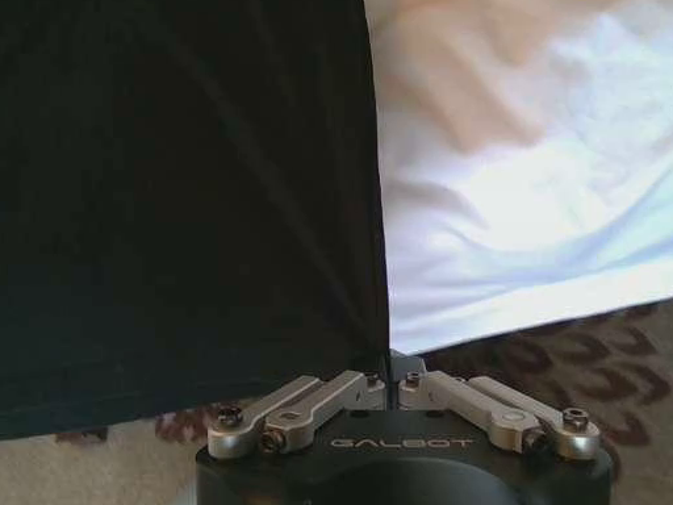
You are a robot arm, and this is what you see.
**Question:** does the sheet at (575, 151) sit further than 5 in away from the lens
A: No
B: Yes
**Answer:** B

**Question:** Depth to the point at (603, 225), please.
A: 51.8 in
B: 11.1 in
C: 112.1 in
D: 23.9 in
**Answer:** B

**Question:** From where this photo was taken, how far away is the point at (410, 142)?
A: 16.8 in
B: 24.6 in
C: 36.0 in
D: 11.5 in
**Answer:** D

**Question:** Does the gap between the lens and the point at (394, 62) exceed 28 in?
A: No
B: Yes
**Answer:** A

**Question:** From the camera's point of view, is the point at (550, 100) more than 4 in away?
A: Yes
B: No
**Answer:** A

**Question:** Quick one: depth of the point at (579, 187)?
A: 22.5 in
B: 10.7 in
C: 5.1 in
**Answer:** B

